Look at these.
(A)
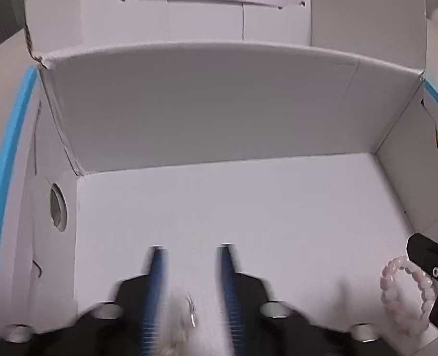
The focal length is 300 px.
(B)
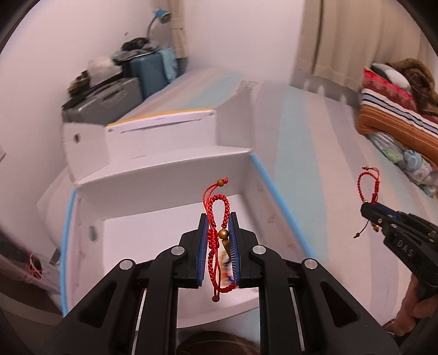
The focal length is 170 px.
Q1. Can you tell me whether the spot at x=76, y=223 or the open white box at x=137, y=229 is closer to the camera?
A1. The spot at x=76, y=223.

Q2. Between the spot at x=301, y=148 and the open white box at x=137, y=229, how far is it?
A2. Roughly 56 centimetres.

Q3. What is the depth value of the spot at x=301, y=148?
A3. Roughly 54 centimetres.

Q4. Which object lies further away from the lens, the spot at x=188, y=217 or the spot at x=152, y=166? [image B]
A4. The spot at x=188, y=217.

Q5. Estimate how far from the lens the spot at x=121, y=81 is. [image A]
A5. Roughly 18 centimetres.

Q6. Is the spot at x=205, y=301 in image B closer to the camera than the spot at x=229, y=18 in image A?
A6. Yep.

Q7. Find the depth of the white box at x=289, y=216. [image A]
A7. Roughly 25 centimetres.

